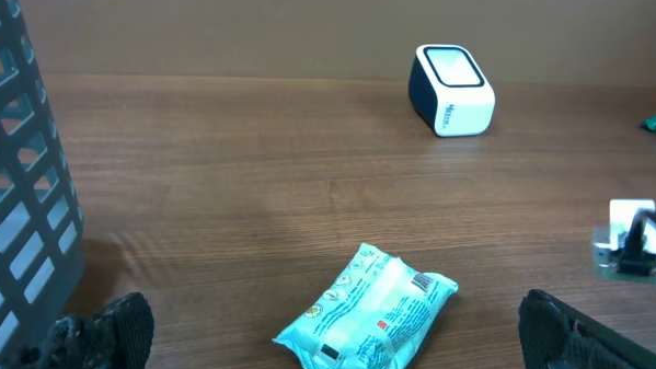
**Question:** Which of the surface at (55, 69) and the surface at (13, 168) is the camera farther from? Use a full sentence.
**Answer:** Between the surface at (55, 69) and the surface at (13, 168), the more distant from the lens is the surface at (55, 69).

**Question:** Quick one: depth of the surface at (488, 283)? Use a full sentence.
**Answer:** The camera sees the surface at (488, 283) at a depth of 29.5 cm.

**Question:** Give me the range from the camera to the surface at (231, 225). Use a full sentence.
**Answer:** The depth of the surface at (231, 225) is 32.8 cm.

